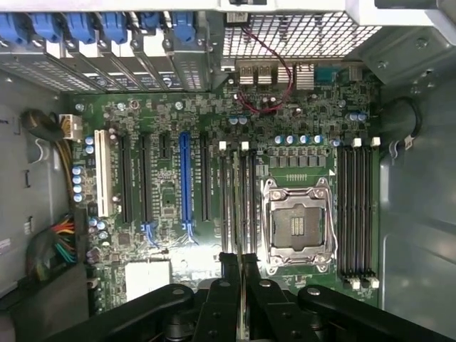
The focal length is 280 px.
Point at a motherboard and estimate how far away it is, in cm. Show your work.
Position in the image: (187, 177)
Endpoints: (75, 201), (377, 192)
Span in the image = sqrt((377 - 75)^2 + (201 - 192)^2) = 302 px
Physical span: about 31.7 cm
Depth = focal length * physical span / span in the image = 280 * 31.7 / 302 = 29.4 cm
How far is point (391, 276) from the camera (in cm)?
29.0
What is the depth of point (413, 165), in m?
0.255
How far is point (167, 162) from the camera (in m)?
0.291
